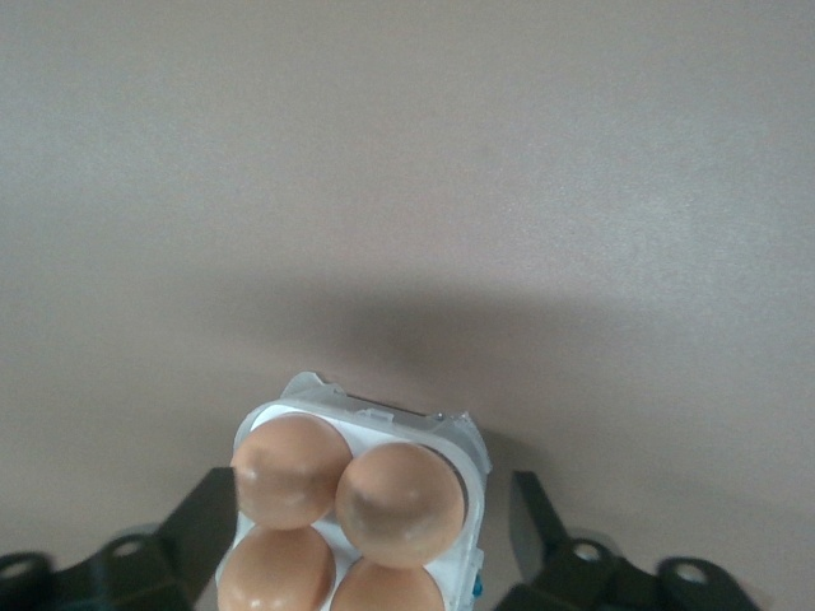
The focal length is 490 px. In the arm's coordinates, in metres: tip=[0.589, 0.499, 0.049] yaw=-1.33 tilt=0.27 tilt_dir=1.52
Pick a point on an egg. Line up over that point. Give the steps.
Egg: pixel (397, 504)
Going straight down, the gripper lands at: (378, 486)
Error right in the image ≈ 0.007 m
Error up in the image ≈ -0.005 m
Image right, in the arm's axes = (cos(yaw), sin(yaw)) = (cos(-1.33), sin(-1.33)) = (0.238, -0.971)
Image up, in the arm's axes = (-sin(yaw), cos(yaw)) = (0.971, 0.238)
Move = error right · image right + error up · image up = 0.007 · (0.238, -0.971) + (-0.005) · (0.971, 0.238) = (-0.003, -0.008) m
Target = tip + move = (0.589, 0.499) + (-0.003, -0.008) = (0.586, 0.491) m
Length of the move = √((-0.003)² + (-0.008)²) = 0.009 m
Already lined up (within 0.02 m)? 0.009 < 0.02, so yes
